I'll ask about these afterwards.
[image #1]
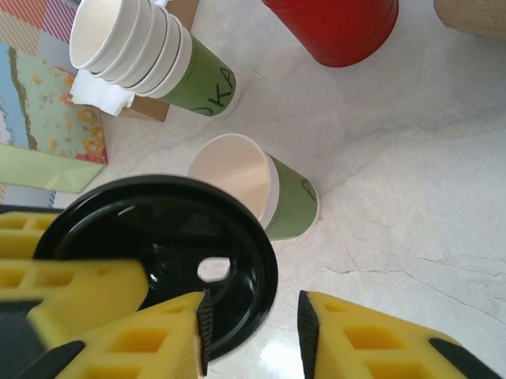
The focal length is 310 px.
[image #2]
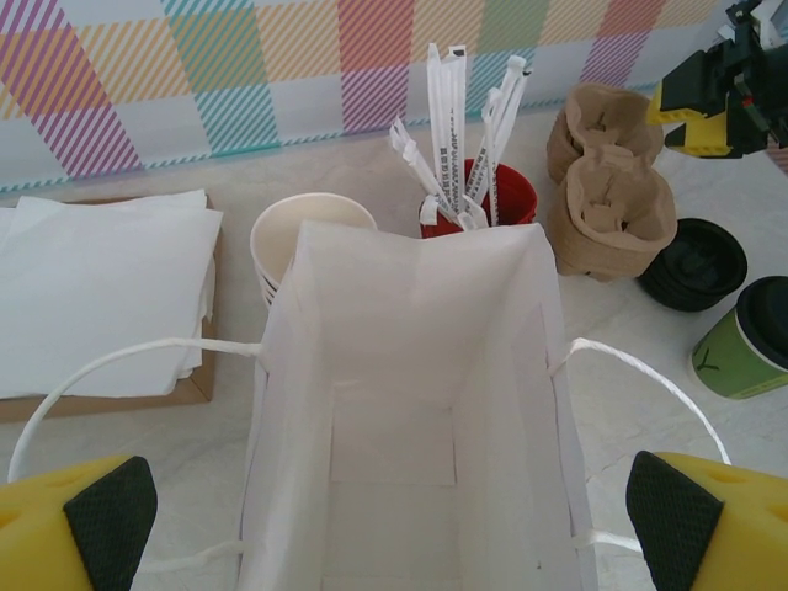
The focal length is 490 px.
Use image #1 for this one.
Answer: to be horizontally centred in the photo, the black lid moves right.
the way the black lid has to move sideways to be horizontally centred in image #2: left.
